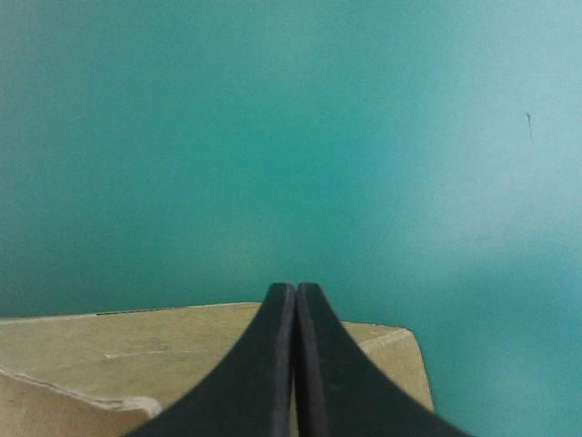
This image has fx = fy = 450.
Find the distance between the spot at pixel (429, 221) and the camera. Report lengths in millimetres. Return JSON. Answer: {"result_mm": 251}
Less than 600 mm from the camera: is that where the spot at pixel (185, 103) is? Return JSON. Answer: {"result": true}
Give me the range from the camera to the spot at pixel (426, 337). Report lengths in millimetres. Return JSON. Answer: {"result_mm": 244}
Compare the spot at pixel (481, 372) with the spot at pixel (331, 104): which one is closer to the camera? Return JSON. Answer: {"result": "spot at pixel (481, 372)"}
